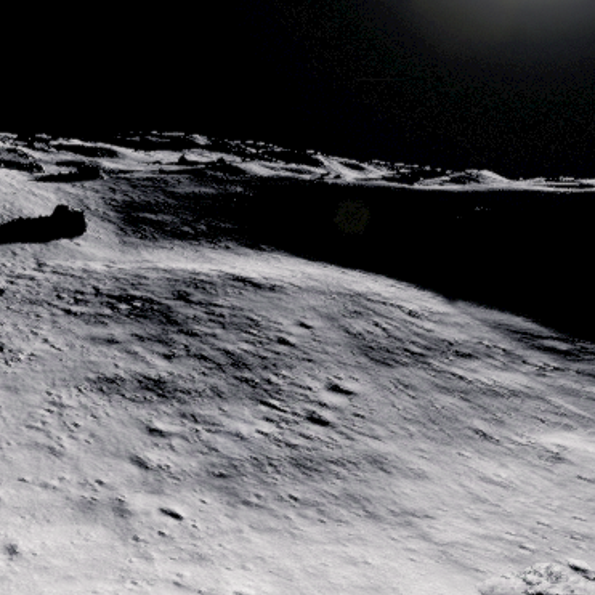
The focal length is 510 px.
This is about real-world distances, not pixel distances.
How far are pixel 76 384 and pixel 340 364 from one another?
39.9 ft

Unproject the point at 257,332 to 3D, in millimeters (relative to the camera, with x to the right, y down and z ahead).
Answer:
(-2216, 2030, 28571)

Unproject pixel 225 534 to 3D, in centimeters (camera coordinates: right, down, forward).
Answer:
(-186, 616, 1308)

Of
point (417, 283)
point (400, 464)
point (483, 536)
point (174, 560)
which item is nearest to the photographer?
point (174, 560)

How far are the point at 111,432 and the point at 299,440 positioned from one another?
6588 mm

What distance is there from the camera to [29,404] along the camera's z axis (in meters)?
18.8

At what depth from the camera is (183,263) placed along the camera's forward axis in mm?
44164

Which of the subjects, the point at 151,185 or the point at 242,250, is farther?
the point at 151,185

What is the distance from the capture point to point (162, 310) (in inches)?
1204

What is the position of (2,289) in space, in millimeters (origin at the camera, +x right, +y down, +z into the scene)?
(-18083, -417, 31725)

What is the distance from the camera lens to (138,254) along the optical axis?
46.2 meters

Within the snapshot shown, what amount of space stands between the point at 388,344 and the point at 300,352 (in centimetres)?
559

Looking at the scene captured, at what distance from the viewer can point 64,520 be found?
12.8 metres

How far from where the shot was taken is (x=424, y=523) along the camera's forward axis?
14323 millimetres

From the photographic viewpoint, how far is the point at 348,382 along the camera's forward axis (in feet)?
78.2

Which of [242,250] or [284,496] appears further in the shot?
[242,250]

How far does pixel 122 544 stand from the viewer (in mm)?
12178

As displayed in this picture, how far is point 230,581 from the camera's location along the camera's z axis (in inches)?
434

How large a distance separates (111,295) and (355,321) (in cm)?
1539

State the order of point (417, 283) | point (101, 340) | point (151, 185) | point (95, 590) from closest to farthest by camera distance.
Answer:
point (95, 590)
point (101, 340)
point (417, 283)
point (151, 185)

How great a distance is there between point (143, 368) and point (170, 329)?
4.89 metres

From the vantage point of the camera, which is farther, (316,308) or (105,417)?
(316,308)

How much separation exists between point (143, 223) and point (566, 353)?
43.4 meters
